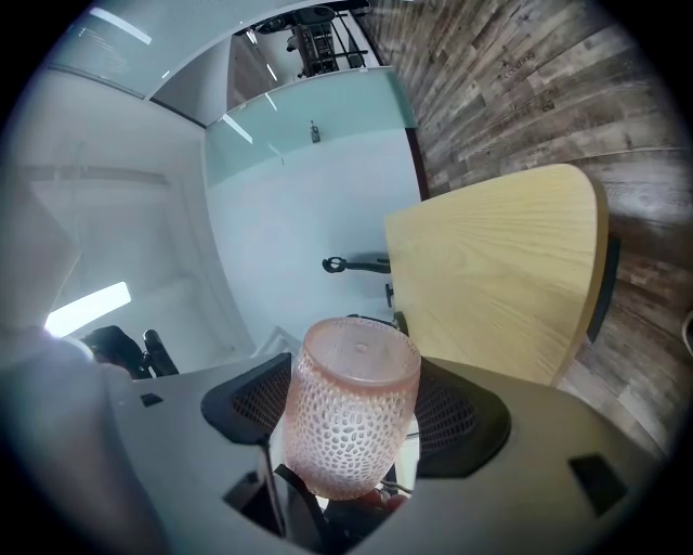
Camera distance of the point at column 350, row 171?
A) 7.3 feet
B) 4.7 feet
B

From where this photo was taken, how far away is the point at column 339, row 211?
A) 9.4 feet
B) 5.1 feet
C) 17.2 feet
B

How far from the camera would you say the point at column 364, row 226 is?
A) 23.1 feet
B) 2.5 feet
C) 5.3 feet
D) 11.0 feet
C

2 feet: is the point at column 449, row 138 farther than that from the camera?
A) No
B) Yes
B

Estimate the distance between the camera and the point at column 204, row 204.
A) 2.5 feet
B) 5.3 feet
B

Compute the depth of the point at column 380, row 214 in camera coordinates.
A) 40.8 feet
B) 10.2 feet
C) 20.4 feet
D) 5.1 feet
D

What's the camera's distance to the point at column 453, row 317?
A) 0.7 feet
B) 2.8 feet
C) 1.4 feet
A

